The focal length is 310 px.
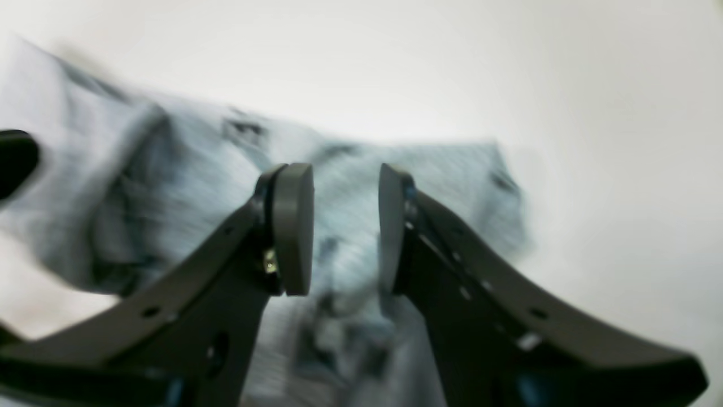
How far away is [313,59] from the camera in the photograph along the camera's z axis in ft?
0.759

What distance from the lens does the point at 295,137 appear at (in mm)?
208

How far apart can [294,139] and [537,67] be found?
0.171 meters

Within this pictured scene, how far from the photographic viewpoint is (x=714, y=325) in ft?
0.580

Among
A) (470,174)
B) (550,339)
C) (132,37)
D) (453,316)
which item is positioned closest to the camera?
(550,339)

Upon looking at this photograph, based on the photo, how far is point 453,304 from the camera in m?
0.071

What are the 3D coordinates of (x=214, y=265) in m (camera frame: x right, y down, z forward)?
(-0.033, 0.014, 0.070)

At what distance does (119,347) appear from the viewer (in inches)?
1.81

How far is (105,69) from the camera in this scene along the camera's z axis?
0.841ft

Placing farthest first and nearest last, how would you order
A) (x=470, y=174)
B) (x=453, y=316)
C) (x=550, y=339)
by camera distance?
(x=470, y=174) > (x=453, y=316) > (x=550, y=339)

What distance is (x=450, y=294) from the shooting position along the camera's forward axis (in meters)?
0.071

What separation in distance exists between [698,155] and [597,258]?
92 mm

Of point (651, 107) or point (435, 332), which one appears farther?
point (651, 107)

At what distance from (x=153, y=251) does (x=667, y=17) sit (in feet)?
1.216

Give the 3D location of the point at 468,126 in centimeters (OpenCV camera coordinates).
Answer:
(7.2, -5.2, 20.9)

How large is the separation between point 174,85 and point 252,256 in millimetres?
228

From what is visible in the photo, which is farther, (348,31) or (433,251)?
(348,31)

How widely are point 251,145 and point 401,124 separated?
104 mm

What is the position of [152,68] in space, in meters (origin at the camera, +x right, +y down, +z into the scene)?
(-0.169, -0.110, 0.250)

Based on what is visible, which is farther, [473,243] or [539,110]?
[539,110]

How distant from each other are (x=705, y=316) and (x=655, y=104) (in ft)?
0.434

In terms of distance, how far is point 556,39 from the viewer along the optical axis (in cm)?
21.0

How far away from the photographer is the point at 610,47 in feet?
0.671
